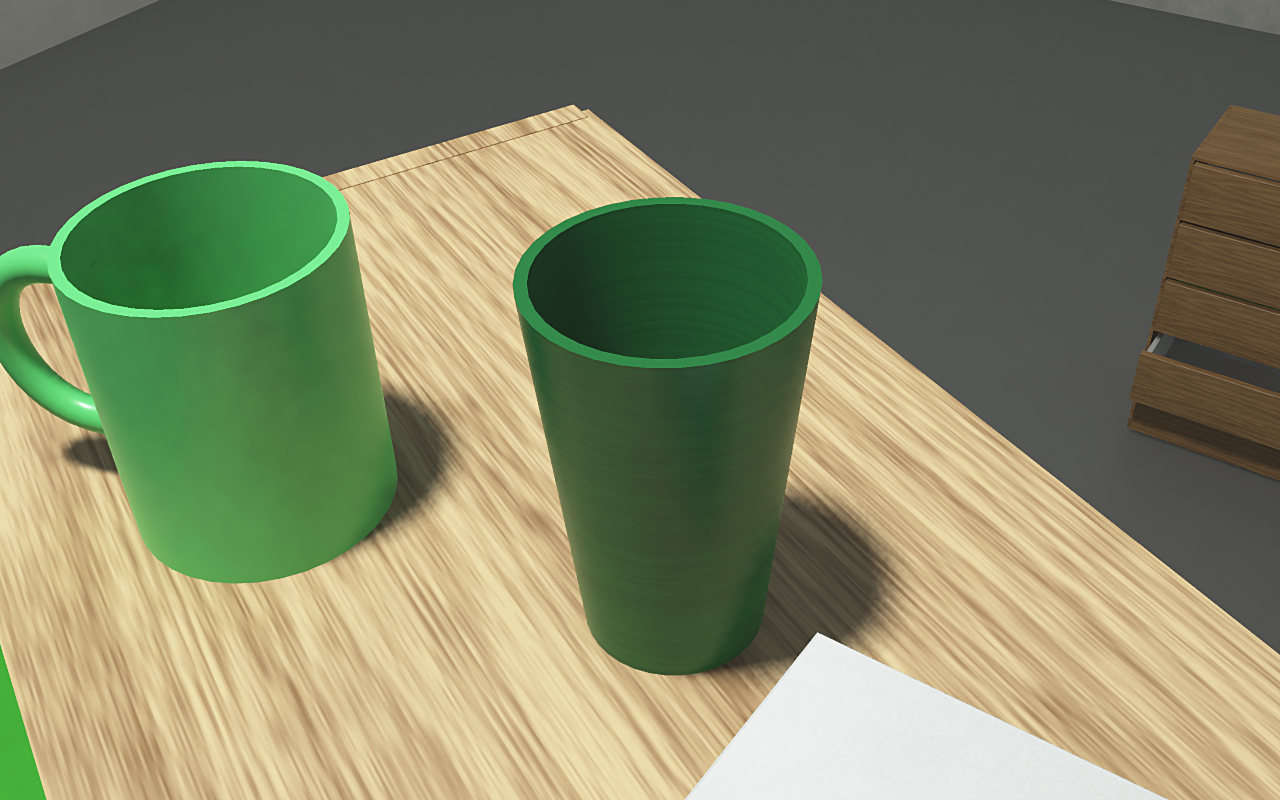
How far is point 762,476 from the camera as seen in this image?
0.983ft

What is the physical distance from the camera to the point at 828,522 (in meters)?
0.378

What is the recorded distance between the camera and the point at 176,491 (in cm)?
34.8

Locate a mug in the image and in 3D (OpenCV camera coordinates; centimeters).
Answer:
(223, 387), at (-9.8, -0.3, 32.7)

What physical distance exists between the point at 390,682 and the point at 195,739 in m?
0.047

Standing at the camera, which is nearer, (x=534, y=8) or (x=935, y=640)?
(x=935, y=640)

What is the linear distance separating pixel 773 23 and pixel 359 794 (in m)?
3.665

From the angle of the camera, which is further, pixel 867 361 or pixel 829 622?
pixel 867 361

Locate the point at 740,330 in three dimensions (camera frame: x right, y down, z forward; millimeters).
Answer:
(24, -16, 326)

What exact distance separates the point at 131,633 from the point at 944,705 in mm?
210

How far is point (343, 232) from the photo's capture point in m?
0.340

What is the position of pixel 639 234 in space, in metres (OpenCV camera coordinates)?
(0.000, -0.038, 0.319)

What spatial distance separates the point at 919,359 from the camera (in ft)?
8.449

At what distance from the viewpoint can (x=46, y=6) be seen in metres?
3.752

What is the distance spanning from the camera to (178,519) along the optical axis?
355 mm

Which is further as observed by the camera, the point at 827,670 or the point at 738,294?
the point at 738,294

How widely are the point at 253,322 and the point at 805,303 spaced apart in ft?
0.421

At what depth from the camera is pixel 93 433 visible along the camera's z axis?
41.8 cm
